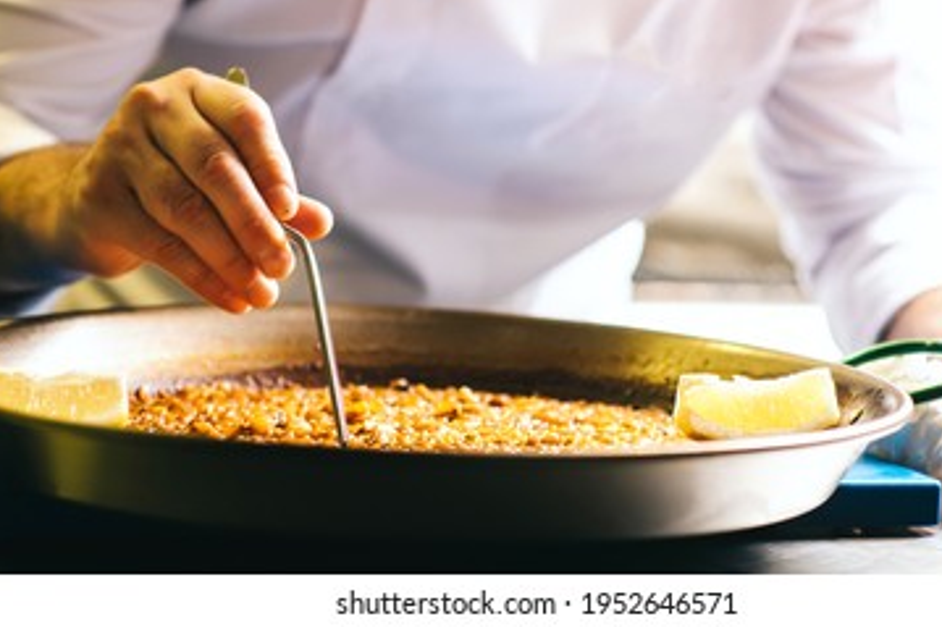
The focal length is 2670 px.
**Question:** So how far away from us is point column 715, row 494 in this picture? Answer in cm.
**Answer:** 103.6 centimeters

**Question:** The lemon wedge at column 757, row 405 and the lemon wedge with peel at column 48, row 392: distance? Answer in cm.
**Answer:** 30.3 centimeters

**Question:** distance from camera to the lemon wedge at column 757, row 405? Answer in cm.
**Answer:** 115.4 centimeters

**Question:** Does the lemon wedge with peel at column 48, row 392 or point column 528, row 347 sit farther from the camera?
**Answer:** Point column 528, row 347

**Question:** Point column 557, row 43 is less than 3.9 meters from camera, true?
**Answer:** Yes

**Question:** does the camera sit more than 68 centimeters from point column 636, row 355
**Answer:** Yes

